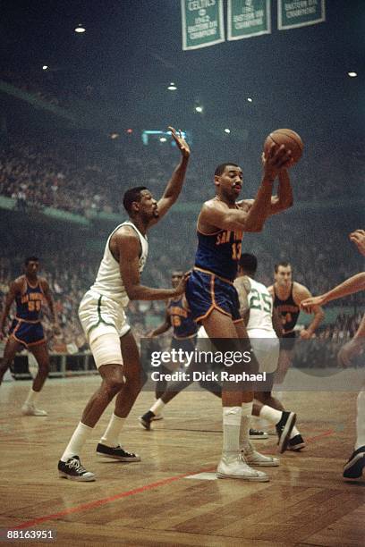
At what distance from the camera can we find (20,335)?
9.05m

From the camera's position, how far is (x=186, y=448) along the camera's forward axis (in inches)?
232

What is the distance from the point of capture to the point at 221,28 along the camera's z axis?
1062 cm

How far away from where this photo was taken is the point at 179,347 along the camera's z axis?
9148mm

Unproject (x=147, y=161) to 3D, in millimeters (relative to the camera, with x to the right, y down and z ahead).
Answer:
(-1230, -3908, 25688)

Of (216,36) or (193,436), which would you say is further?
(216,36)

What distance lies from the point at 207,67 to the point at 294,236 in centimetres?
656

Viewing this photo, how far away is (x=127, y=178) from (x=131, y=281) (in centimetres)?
2122

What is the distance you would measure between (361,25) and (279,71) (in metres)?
3.88

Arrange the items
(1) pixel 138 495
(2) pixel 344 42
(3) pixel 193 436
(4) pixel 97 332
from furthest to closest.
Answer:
(2) pixel 344 42, (3) pixel 193 436, (4) pixel 97 332, (1) pixel 138 495

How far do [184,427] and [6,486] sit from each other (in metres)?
3.43

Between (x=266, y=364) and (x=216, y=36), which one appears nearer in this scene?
(x=266, y=364)

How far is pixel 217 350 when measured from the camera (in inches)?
184

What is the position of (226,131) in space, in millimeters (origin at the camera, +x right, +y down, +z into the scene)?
(1461, -4677, 24344)

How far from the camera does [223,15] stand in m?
10.6

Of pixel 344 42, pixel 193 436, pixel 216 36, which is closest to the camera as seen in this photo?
pixel 193 436

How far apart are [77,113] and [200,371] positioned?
15019 mm

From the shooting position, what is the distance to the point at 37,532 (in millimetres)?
3016

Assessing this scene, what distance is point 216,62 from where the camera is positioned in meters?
21.8

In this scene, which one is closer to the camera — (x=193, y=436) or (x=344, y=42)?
(x=193, y=436)

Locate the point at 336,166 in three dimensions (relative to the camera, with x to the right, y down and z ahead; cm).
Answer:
(511, -354, 2444)

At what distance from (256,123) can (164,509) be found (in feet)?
71.0

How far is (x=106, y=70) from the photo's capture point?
72.7 feet
